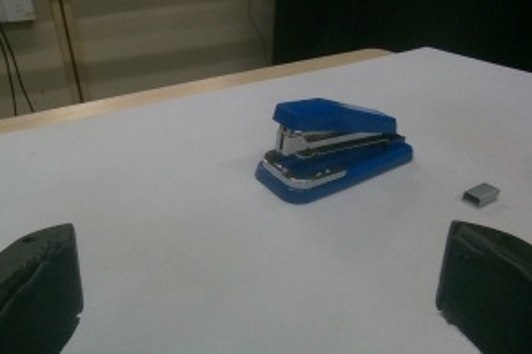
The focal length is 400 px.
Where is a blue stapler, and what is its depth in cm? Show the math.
Location: (340, 146)
Opposite edges: (258, 167), (387, 116)
Size in the image = √((387 − 258)² + (167 − 116)²) = 139 px
Actual size ≈ 10.9 cm
Distance = focal length × actual size ÷ size in the image = 400 × 10.9 ÷ 139 = 31.4 cm
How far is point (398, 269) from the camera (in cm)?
23.0
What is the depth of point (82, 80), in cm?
143.1
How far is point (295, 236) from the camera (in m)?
0.25
